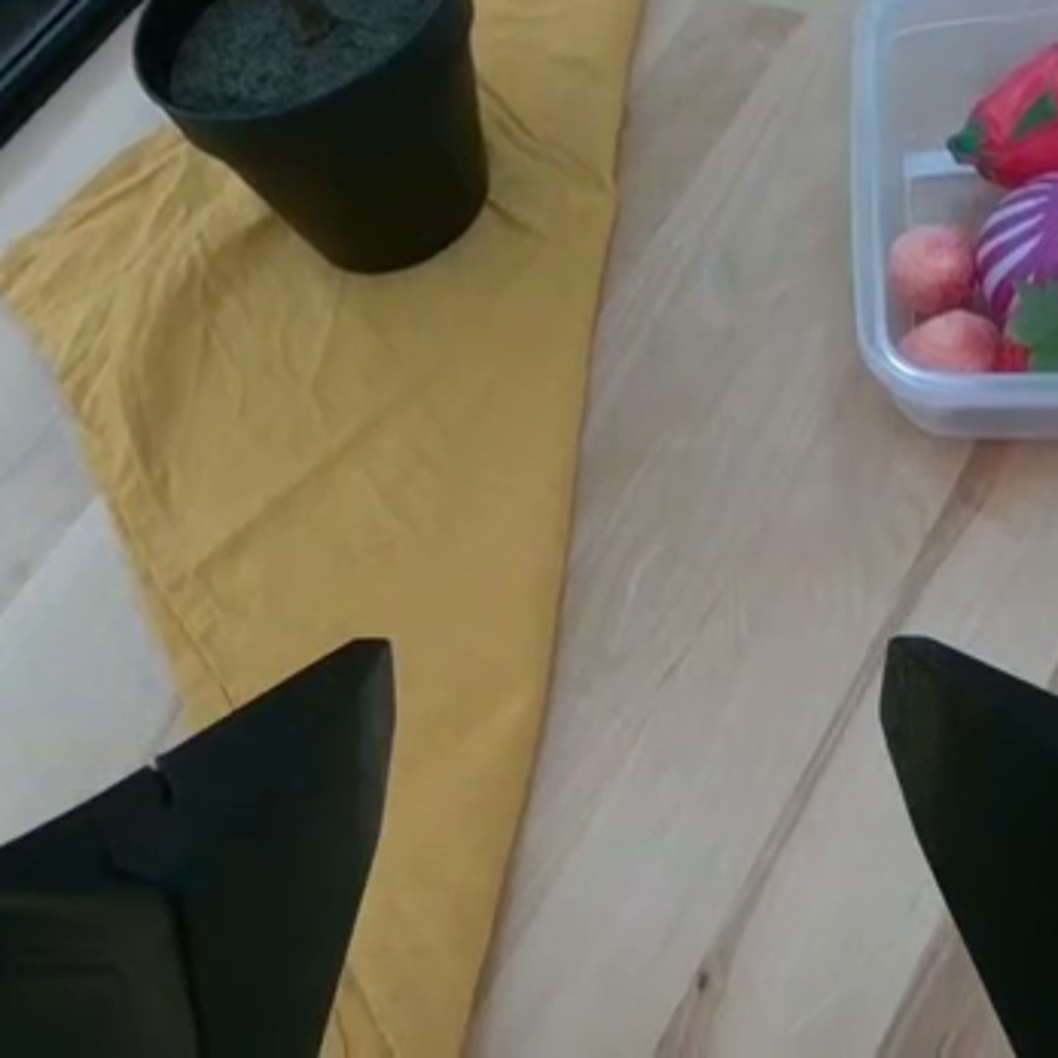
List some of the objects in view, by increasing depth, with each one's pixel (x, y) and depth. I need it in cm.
- pink round toy fruit: [949, 339], 29.2 cm
- pink round toy fruit: [931, 266], 30.8 cm

